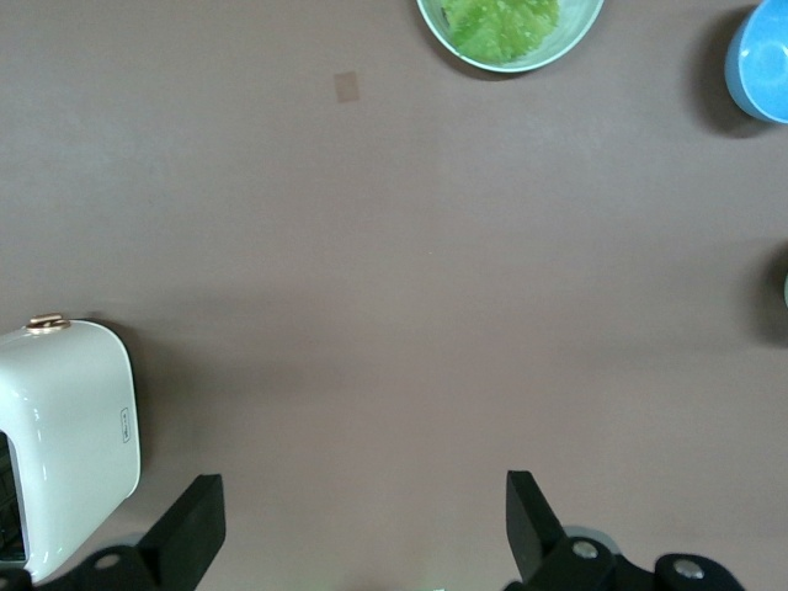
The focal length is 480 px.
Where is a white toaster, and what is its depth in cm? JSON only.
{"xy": [69, 436], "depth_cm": 45.6}
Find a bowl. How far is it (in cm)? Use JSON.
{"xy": [579, 24], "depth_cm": 48.6}
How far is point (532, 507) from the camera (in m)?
0.124
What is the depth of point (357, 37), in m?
0.500
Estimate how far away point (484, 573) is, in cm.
64.3
